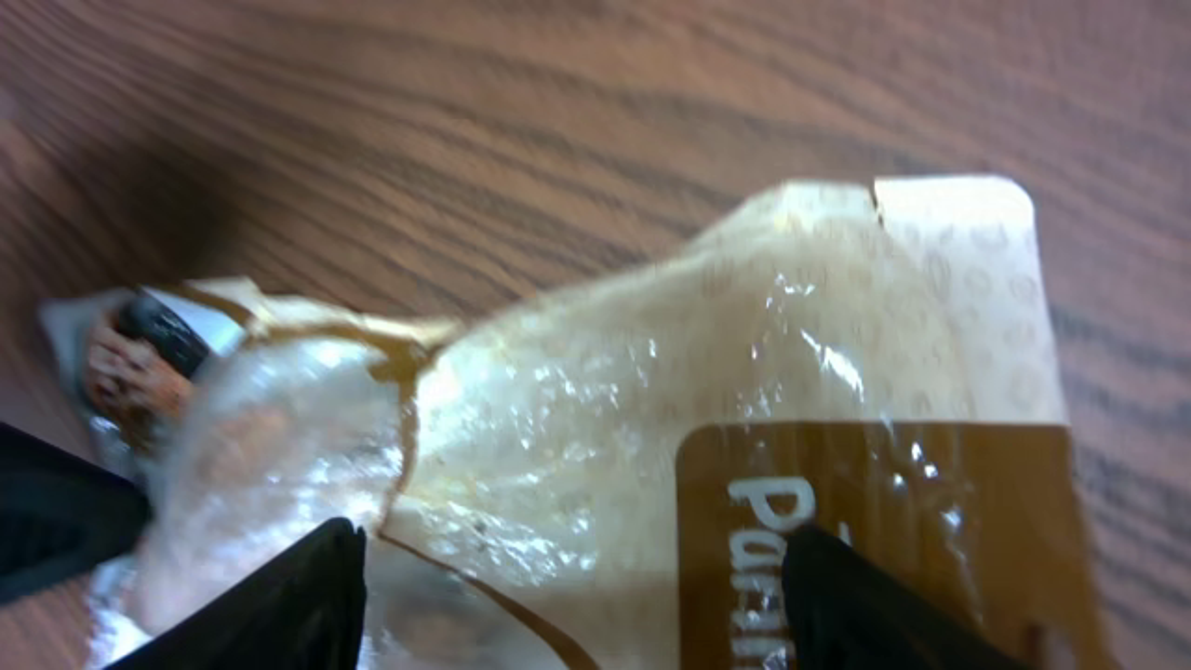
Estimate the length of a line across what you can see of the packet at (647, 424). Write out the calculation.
True size ≈ 12.6 cm
Edge pixels: (400, 425), (1063, 423)
Apparent size = √((1063 − 400)² + (425 − 423)²) = 663 px
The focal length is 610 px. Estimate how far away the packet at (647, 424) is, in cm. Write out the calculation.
Distance from the camera = focal length × true size / apparent size = 610 × 12.6 / 663 = 11.6 cm
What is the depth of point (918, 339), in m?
0.11
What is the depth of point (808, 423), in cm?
10.9
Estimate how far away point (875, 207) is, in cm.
11.9
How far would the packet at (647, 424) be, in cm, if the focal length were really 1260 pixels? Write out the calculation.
Distance from the camera = focal length × true size / apparent size = 1260 × 12.6 / 663 = 23.9 cm
